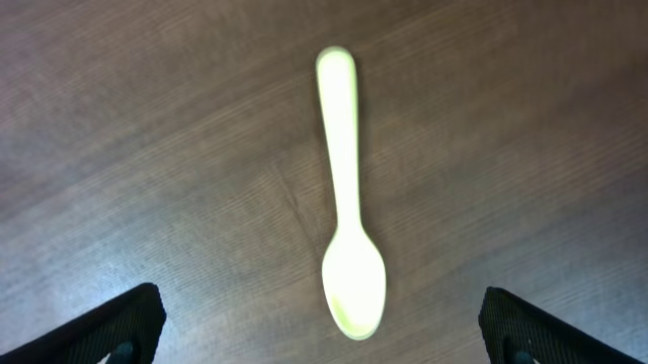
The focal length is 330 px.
Measured at the fingertips, my distance to the white spoon at column 351, row 264 is 3 in.
